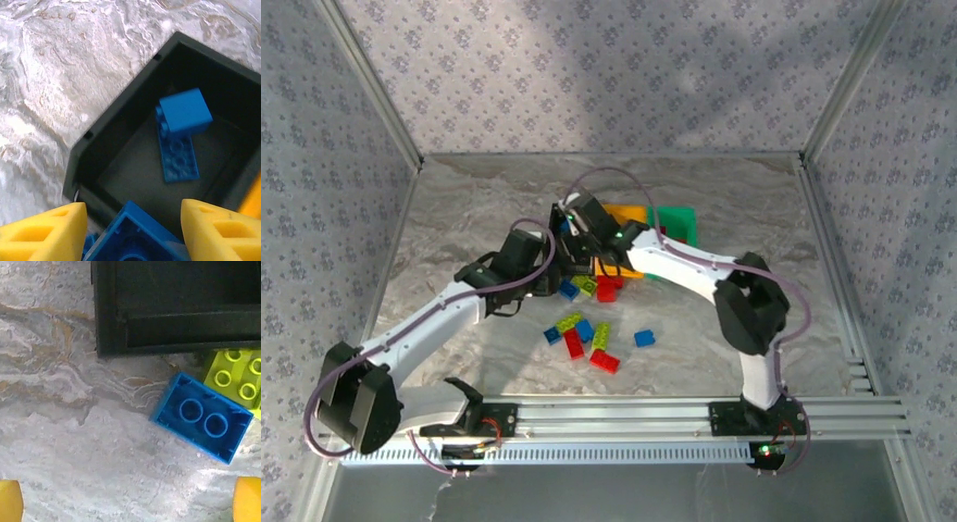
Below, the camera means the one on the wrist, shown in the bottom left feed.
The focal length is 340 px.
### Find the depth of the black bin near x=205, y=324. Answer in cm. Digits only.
17.6

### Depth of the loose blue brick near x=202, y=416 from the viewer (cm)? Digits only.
19.6

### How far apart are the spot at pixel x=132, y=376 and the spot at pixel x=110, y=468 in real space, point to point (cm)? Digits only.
5.6

